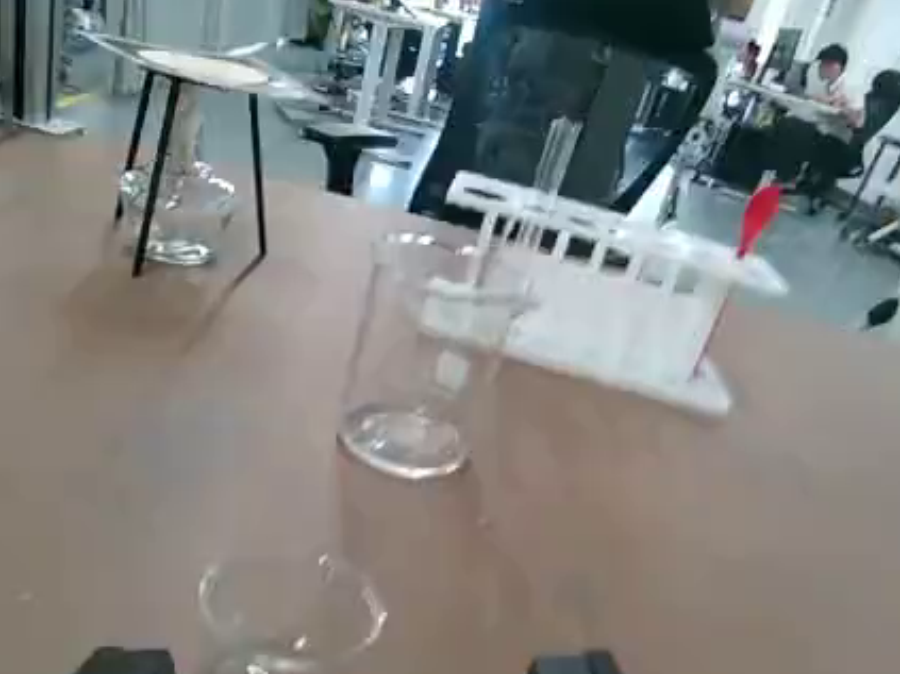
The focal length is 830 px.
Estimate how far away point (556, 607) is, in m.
0.340
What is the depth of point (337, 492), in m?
0.375
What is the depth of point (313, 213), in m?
0.743
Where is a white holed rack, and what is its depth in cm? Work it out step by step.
Position in the image: (624, 313)
Opposite edges: (579, 375), (625, 218)
Apparent size = √((625 - 579)² + (375 - 218)²) = 164 px
True size ≈ 10.8 cm
Depth = focal length × true size / apparent size = 830 × 10.8 / 164 = 54.7 cm
